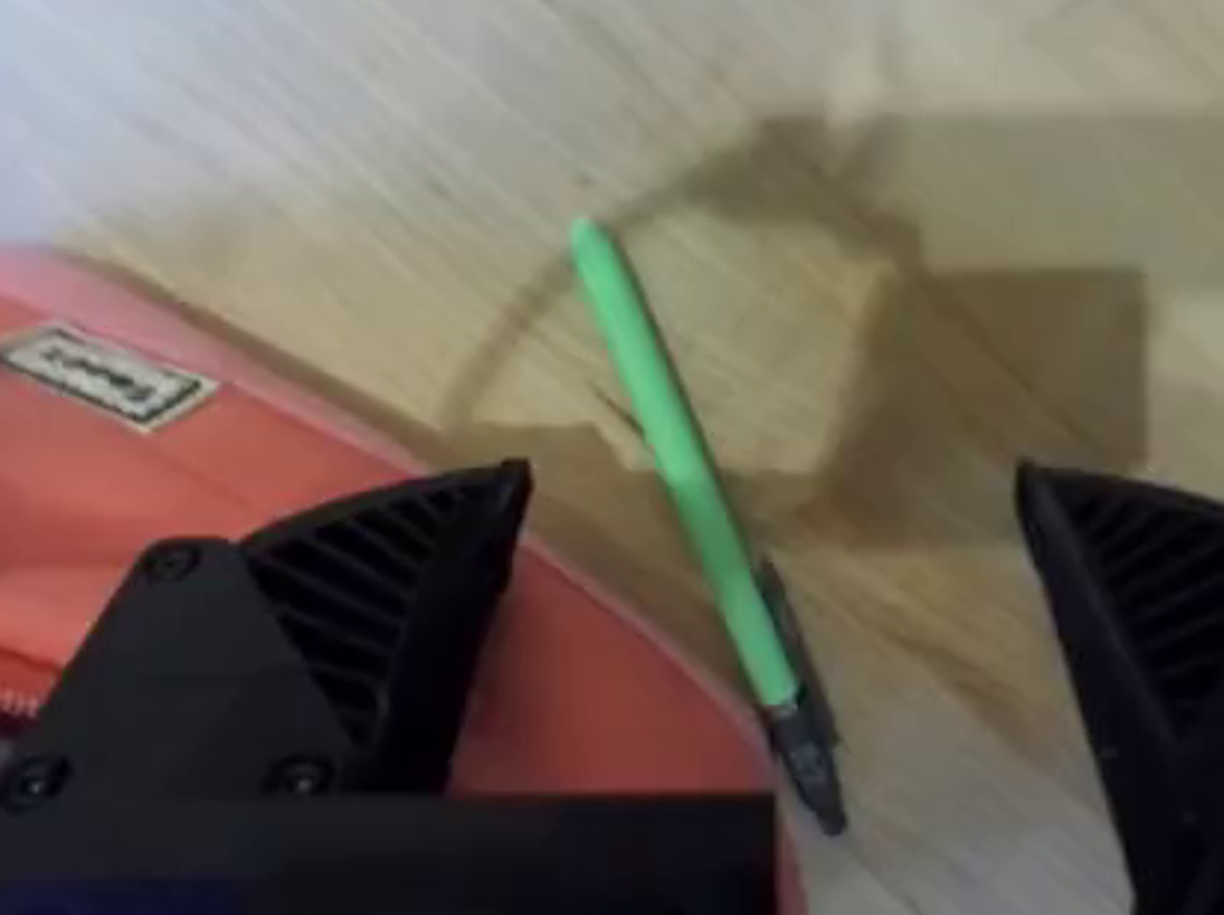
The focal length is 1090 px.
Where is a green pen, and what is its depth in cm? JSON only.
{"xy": [798, 724], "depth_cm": 23.8}
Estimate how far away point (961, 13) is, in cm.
22.4
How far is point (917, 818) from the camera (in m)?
0.249
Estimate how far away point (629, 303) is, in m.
0.230
